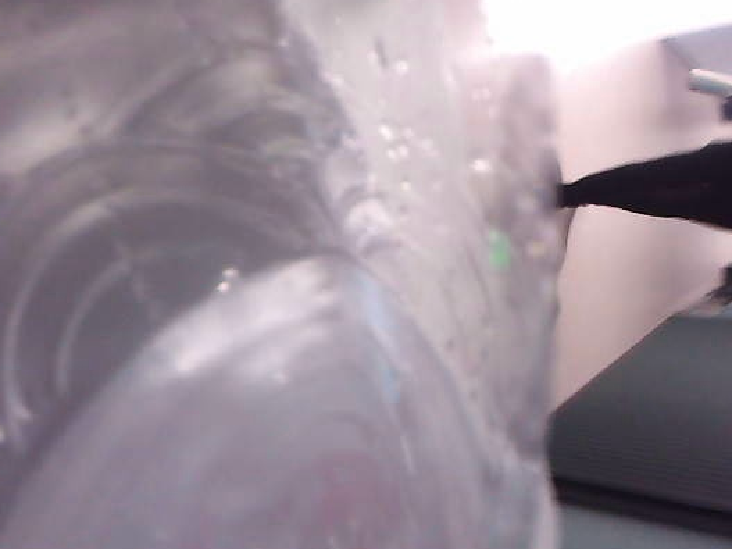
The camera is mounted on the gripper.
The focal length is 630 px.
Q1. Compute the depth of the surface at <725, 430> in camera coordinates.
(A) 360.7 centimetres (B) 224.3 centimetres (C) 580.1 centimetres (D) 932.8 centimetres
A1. B

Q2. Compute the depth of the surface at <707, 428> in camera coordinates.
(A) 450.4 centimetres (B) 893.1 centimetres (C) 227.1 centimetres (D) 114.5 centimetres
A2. C

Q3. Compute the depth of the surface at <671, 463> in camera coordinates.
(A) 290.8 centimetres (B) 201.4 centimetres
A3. B

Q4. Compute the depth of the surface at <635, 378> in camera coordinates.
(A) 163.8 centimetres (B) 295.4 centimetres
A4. B

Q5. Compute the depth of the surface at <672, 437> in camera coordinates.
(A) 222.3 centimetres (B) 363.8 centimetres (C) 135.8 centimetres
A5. A

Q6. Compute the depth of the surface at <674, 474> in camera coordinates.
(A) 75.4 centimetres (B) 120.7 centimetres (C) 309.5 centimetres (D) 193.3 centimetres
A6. D

